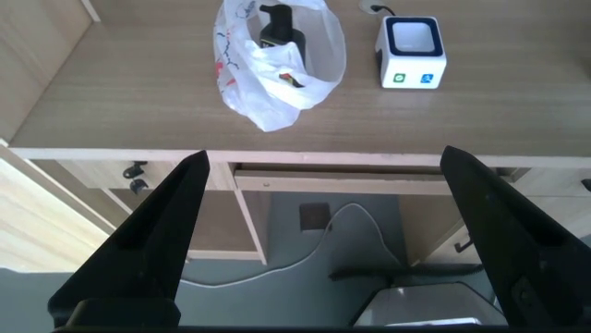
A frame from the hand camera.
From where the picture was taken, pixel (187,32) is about 60 centimeters away.
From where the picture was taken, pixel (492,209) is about 9 centimeters away.
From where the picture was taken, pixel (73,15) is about 57 centimeters away.
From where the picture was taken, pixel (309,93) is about 40 centimeters away.
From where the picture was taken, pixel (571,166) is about 44 centimeters away.
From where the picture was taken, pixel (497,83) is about 51 centimeters away.
